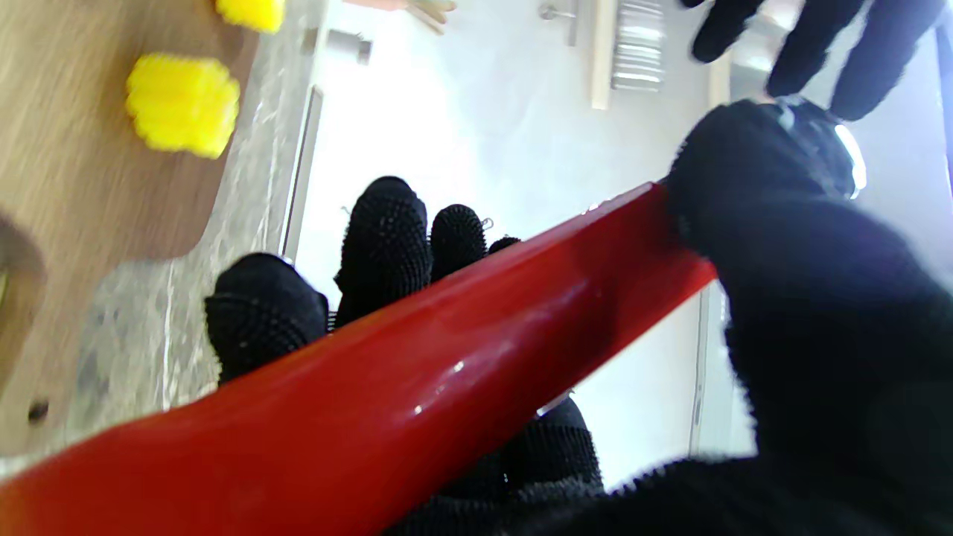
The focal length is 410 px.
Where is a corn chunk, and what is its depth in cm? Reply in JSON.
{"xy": [182, 104], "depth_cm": 19.8}
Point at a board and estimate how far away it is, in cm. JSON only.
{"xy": [67, 186], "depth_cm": 16.2}
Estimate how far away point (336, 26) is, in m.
0.657
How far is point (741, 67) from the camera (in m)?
0.750
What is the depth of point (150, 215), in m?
0.224
